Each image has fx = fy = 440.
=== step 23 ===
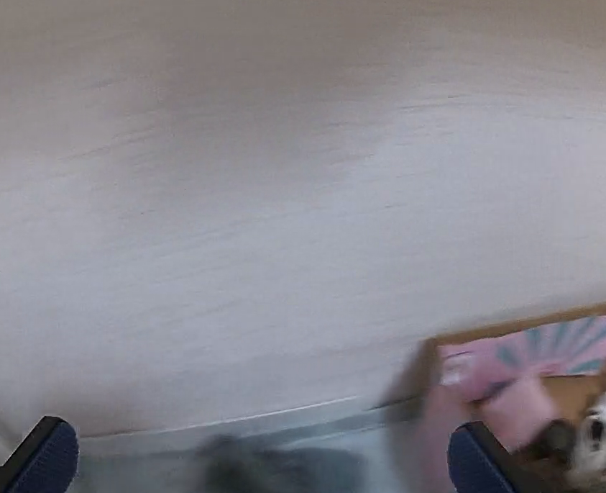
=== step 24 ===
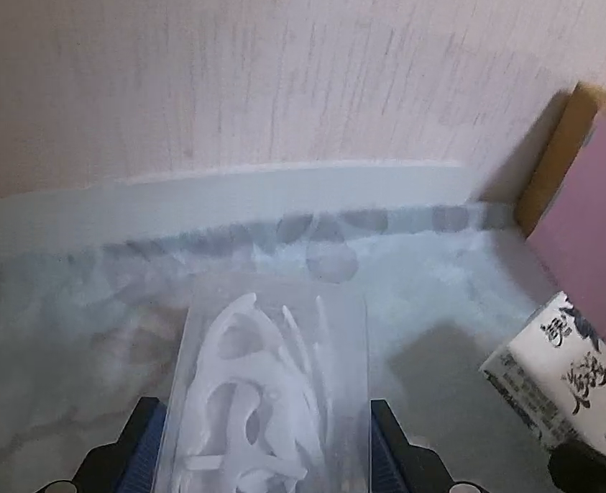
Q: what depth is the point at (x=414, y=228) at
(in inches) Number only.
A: 9.7
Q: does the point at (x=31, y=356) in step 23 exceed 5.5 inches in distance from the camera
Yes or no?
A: Yes.
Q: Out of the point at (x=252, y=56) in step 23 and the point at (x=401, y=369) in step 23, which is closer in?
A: point at (x=252, y=56) in step 23
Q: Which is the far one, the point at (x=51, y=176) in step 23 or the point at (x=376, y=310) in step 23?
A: point at (x=376, y=310) in step 23
